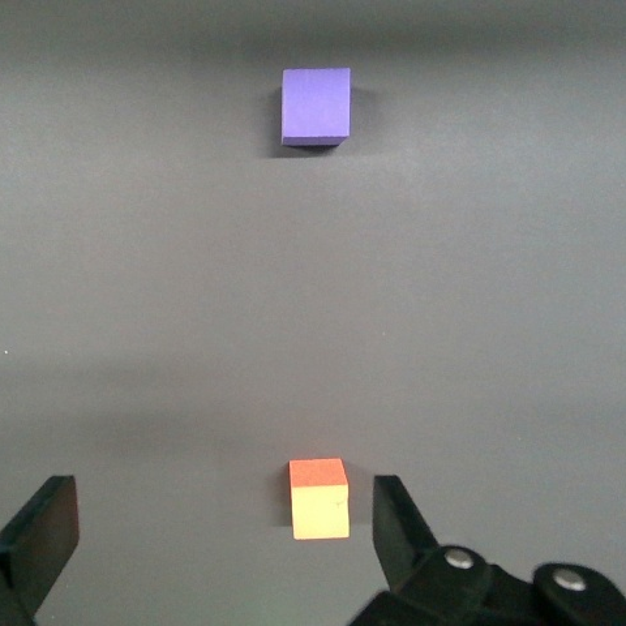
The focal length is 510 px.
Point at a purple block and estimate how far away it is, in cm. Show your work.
Pixel: (316, 94)
Endpoints: (282, 106), (348, 106)
Apparent size = 348 − 282 = 66 px
Physical size ≈ 6.1 cm
Distance from the camera = focal length × physical size ÷ apparent size = 510 × 6.1 ÷ 66 = 47.1 cm
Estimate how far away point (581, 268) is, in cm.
53.5
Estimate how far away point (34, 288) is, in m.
0.566
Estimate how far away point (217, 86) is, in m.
0.518
